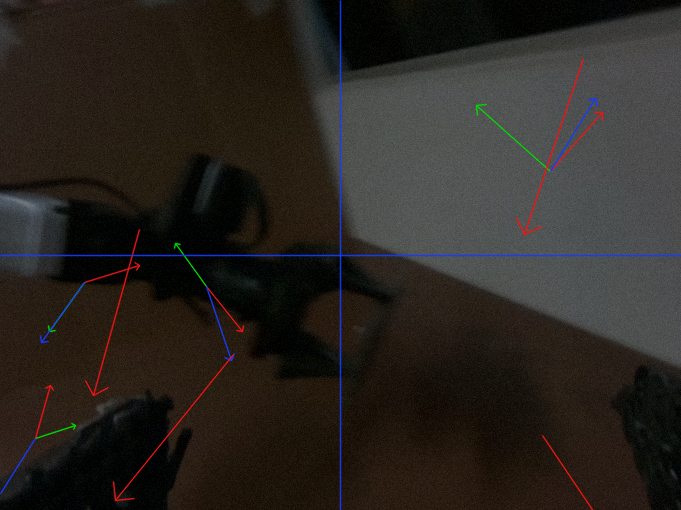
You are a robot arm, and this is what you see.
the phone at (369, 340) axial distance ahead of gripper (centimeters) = 25.2
